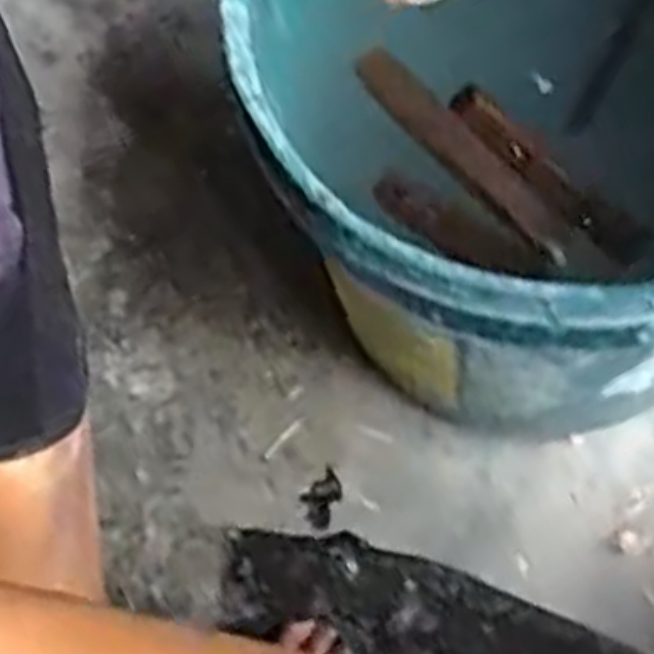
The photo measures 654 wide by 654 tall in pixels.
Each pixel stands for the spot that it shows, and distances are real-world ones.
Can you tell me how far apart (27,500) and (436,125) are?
10.70 inches

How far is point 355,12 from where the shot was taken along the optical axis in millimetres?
595

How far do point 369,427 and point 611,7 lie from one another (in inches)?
11.67

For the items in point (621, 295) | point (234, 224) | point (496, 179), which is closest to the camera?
point (621, 295)

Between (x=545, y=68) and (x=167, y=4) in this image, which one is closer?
(x=545, y=68)

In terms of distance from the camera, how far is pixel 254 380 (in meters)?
0.754

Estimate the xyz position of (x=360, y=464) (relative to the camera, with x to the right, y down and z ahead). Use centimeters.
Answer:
(2.1, 8.6, 73.7)

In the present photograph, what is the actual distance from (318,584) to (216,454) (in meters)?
0.262

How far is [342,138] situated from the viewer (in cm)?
55.2

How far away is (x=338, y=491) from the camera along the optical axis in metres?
0.734

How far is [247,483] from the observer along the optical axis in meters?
0.738

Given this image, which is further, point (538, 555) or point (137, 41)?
point (137, 41)

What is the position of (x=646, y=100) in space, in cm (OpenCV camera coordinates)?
(16.5, -11.7, 59.3)

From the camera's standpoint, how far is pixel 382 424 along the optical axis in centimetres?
74.0

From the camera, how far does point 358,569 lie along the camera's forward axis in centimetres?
49.3

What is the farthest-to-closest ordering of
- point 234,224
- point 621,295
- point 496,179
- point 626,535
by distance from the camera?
point 234,224
point 626,535
point 496,179
point 621,295

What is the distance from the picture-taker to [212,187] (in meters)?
0.784

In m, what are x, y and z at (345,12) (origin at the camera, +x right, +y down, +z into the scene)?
(0.010, -0.162, 0.591)

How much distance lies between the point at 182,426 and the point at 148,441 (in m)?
0.023

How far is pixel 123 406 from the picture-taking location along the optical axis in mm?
752

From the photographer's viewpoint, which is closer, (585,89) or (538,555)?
(585,89)

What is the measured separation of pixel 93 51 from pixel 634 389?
452 mm

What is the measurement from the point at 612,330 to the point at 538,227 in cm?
14.4
